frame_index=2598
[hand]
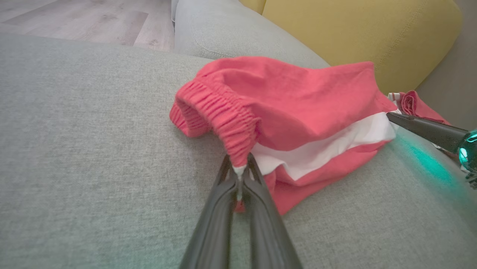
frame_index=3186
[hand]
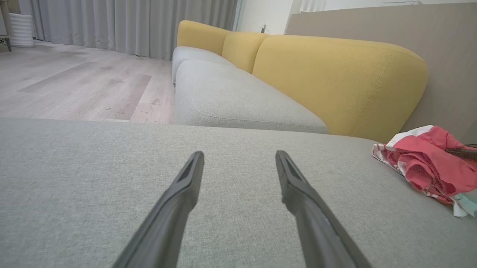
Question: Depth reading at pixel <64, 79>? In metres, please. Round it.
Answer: ~1.38 meters

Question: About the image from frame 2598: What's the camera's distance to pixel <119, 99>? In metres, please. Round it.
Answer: ~0.16 meters

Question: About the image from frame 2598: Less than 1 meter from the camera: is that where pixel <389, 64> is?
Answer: Yes

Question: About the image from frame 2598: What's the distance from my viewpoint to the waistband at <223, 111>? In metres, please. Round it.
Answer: ~0.09 meters

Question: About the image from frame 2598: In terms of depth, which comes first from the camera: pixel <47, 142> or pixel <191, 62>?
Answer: Pixel <47, 142>

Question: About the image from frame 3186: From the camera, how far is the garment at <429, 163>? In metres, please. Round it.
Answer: ~0.31 meters

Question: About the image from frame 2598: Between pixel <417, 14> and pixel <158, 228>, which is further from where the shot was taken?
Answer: Pixel <417, 14>

